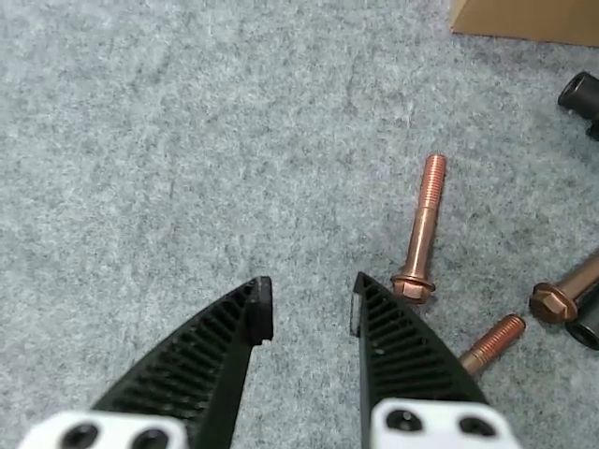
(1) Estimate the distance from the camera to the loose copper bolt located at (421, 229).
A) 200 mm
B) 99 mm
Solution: A) 200 mm
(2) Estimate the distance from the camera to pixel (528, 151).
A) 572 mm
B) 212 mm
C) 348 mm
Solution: B) 212 mm
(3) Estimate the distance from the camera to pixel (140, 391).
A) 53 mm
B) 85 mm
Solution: B) 85 mm
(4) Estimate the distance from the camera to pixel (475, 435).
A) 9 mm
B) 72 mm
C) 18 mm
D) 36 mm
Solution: B) 72 mm
